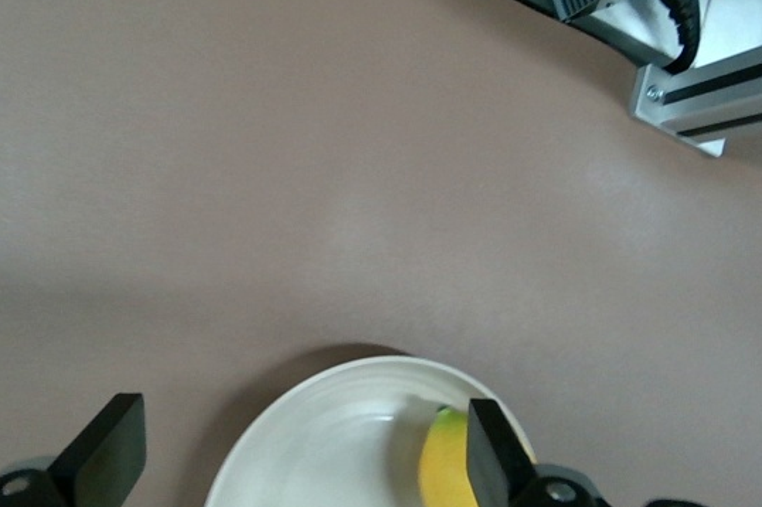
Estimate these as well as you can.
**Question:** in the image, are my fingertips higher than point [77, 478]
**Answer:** Yes.

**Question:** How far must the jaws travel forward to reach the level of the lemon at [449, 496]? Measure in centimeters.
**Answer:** 11.0 centimeters or so.

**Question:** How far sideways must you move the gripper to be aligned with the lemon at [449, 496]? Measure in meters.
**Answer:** It's 0.066 meters to the right.

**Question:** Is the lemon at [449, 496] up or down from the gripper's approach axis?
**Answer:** The gripper should go down.

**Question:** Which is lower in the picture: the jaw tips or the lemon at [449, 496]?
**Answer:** In the picture, the lemon at [449, 496] appears lower than the jaw tips.

